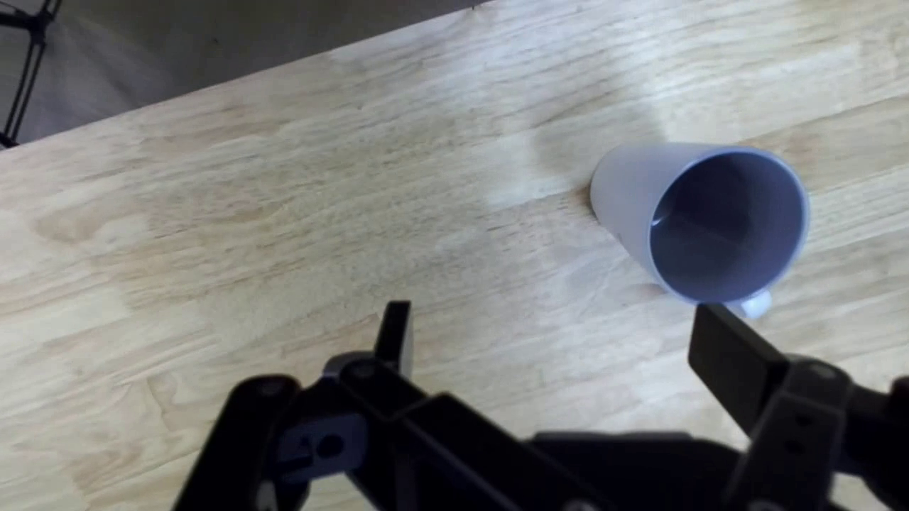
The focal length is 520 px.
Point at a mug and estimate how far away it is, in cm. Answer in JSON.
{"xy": [699, 204], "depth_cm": 35.7}
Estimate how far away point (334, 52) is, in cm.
35.2
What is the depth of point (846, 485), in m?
0.468
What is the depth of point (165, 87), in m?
1.015
